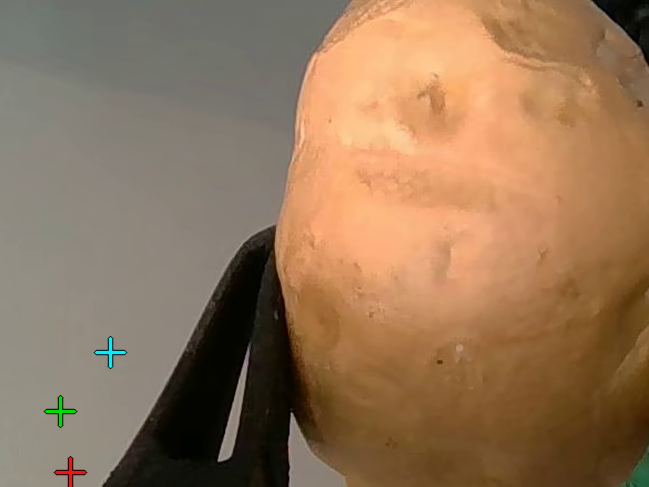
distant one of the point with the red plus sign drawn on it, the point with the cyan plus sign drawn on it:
point with the cyan plus sign drawn on it
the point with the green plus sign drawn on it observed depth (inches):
8.1
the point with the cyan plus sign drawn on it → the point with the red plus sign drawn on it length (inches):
1.6
